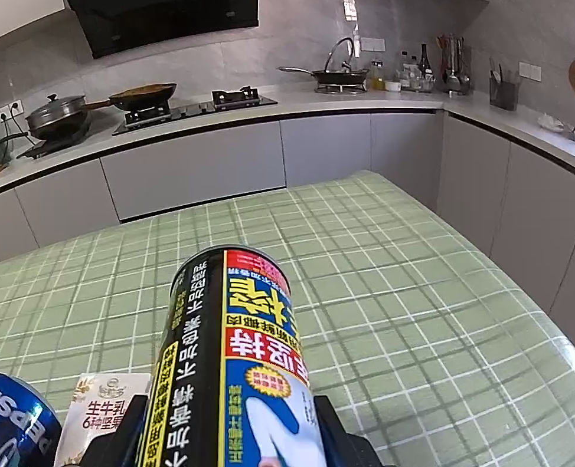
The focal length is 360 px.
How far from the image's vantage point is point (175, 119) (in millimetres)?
1411

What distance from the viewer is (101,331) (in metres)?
0.257

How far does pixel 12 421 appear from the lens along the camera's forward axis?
9.7 cm

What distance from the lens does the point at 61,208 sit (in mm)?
1337

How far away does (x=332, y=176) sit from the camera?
64.77 inches

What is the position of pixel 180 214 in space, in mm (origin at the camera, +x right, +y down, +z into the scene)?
(-131, -25, 437)

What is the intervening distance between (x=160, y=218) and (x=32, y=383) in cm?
26.4

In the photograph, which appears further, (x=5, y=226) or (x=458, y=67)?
(x=458, y=67)

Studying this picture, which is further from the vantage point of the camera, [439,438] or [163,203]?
[163,203]

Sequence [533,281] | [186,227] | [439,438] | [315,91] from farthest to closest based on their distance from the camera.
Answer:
1. [315,91]
2. [533,281]
3. [186,227]
4. [439,438]

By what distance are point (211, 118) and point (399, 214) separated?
45.75 inches

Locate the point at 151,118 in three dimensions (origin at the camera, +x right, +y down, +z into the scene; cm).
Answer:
(-57.3, -53.6, 148.3)

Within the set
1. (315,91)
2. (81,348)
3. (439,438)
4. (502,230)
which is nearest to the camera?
(439,438)

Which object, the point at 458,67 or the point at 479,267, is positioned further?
the point at 458,67

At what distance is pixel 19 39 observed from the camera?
1272mm

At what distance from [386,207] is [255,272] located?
1.109ft

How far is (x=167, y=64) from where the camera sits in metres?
1.685

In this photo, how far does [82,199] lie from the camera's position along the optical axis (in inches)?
53.33

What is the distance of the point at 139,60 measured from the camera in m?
1.626

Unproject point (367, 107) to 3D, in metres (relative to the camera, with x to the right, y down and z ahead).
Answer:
(0.369, -0.579, 1.549)

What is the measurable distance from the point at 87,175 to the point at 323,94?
114.6cm

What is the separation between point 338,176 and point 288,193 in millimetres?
1220

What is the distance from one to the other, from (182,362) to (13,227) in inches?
66.35
